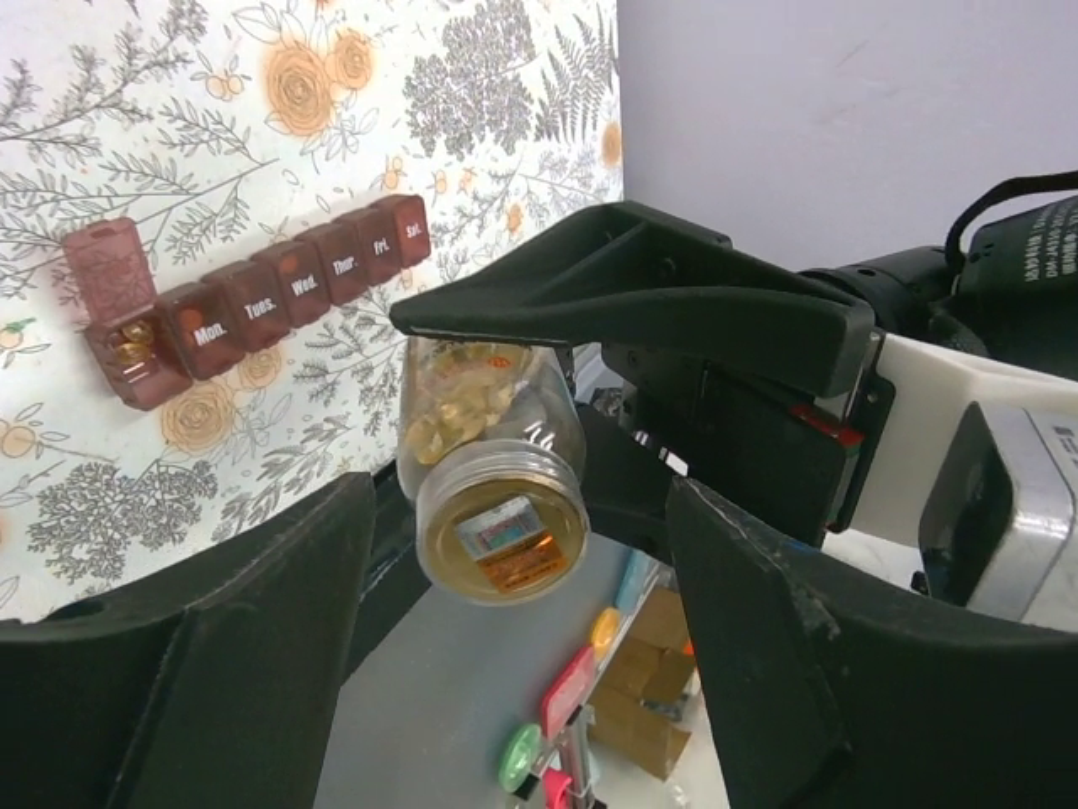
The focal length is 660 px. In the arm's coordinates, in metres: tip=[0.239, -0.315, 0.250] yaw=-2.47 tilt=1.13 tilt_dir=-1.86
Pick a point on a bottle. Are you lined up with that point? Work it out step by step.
Bottle: at (492, 433)
Going straight down, the gripper lands at: (519, 490)
Error right in the image ≈ 0.005 m (measured in the arm's xy plane; from this camera angle, the point appears left of the landing spot)
Error up in the image ≈ 0.010 m
Image right, in the arm's axes = (cos(yaw), sin(yaw)) = (cos(-2.47), sin(-2.47)) = (-0.783, -0.622)
Image up, in the arm's axes = (-sin(yaw), cos(yaw)) = (0.622, -0.783)
Move = error right × image right + error up × image up = 0.005 × (-0.783, -0.622) + 0.010 × (0.622, -0.783) = (0.002, -0.011) m
New position = tip + move = (0.239, -0.315) + (0.002, -0.011) = (0.241, -0.326) m
Length of the move = √(0.002² + (-0.011)²) = 0.011 m
Lined up (within 0.02 m)? 0.011 < 0.02, so yes
